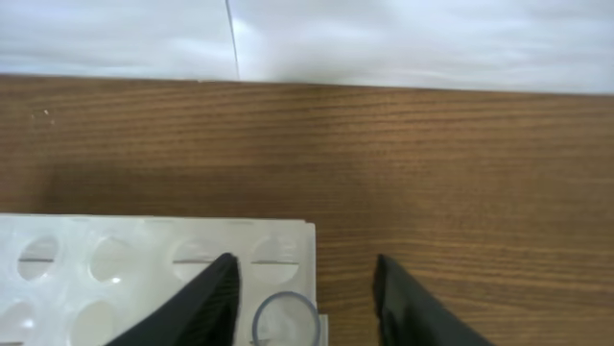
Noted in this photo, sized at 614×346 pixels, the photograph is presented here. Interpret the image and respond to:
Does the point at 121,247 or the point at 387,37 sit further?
the point at 387,37

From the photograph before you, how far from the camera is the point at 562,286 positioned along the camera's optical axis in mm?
211

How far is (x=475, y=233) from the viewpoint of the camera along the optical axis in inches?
8.84

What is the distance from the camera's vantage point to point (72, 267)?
0.113 m

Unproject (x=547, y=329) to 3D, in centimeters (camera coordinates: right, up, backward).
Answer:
(15.4, -9.8, -19.9)

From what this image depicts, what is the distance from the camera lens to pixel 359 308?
0.199 metres

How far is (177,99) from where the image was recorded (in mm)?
257

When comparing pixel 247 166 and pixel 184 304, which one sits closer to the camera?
pixel 184 304

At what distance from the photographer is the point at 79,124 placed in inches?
9.54

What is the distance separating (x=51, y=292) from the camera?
11.0 centimetres

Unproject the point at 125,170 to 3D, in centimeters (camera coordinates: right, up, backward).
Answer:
(-13.3, 0.4, -22.8)

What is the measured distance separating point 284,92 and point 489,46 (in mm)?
164

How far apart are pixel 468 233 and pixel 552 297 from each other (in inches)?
2.55

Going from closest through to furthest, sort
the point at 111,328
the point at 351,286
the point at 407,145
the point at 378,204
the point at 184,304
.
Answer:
the point at 184,304
the point at 111,328
the point at 351,286
the point at 378,204
the point at 407,145

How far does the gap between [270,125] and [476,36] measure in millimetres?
168

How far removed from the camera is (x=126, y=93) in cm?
25.7

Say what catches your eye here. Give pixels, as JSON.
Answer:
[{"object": "clear tube", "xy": [285, 317]}]

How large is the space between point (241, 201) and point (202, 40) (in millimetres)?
122
